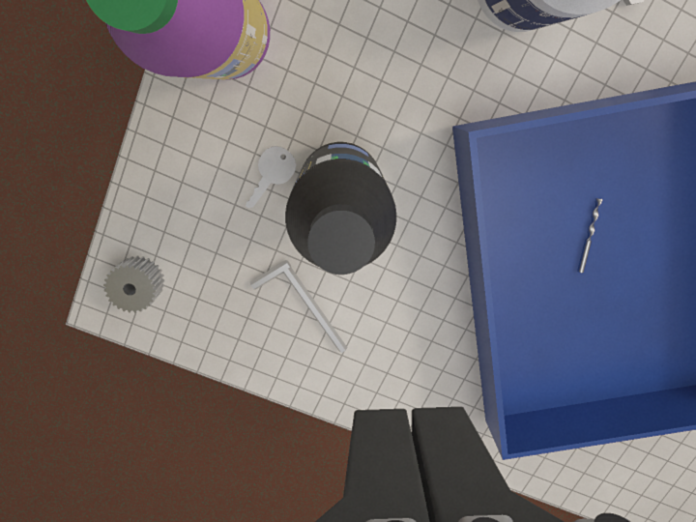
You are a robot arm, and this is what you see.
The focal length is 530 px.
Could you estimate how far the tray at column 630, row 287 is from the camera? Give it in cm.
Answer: 40.5
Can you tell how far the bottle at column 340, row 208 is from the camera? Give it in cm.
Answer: 23.6
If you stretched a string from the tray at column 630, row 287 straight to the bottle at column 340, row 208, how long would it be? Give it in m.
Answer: 0.280
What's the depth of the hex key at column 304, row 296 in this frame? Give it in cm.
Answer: 39.9
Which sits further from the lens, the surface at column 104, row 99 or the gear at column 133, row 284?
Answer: surface at column 104, row 99
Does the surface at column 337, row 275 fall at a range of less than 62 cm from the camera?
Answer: Yes.
